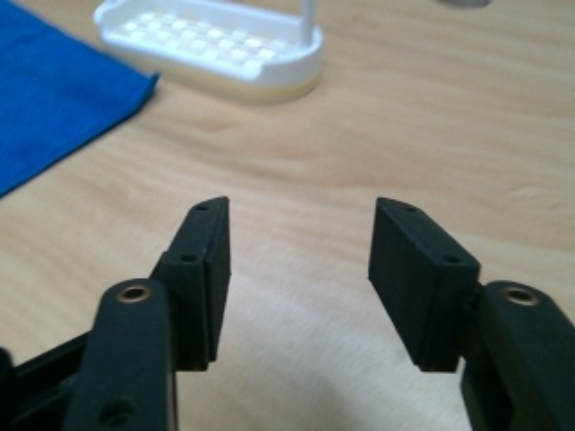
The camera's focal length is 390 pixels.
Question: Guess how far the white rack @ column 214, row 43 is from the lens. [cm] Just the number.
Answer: 26.0

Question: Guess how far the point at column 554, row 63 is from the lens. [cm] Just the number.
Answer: 27.1

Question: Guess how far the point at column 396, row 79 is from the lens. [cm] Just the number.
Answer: 25.6

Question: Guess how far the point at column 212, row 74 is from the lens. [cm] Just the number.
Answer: 23.5

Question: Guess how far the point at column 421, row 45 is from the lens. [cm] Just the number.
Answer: 28.7

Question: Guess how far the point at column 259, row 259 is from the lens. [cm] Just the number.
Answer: 16.5

